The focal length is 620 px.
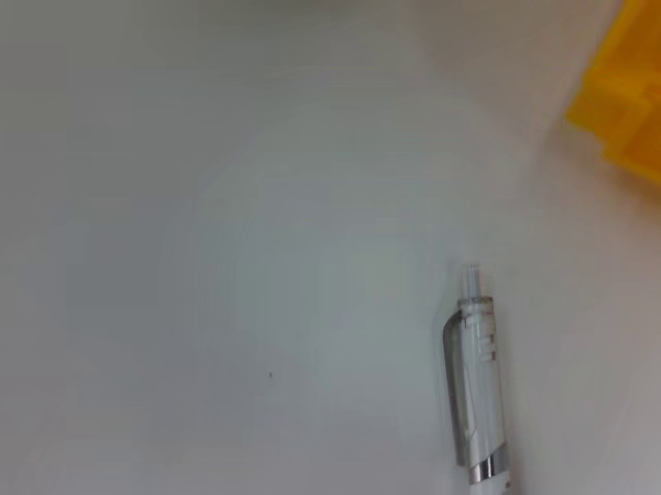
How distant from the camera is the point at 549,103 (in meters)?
0.212

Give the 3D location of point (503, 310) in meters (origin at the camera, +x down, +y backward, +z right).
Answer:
(0.020, -0.198, 0.052)

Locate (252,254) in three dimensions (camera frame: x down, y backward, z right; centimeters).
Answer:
(0.2, -20.5, -2.8)

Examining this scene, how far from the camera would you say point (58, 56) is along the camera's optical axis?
224 mm

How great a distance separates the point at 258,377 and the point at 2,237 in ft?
0.323

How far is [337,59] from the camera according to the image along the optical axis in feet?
0.718

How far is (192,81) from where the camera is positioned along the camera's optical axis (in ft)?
0.720

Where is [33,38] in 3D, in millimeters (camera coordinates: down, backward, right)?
(-75, -226, -109)

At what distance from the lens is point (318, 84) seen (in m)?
0.217

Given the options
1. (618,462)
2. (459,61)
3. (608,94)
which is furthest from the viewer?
(459,61)

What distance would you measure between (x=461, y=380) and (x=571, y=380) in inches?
1.30

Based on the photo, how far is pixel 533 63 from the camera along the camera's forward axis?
21.5 centimetres

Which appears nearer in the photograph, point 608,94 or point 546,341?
point 608,94

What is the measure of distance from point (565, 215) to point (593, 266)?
0.061 ft

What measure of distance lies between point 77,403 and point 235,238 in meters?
0.071

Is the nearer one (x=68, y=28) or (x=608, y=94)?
(x=608, y=94)

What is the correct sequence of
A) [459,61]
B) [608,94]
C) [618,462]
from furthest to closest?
[459,61] > [618,462] > [608,94]

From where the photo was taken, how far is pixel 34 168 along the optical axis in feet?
0.705

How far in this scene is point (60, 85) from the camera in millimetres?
221

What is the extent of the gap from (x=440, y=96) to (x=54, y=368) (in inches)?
6.08

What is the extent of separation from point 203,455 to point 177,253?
0.211ft

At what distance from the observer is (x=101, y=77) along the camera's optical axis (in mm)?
221
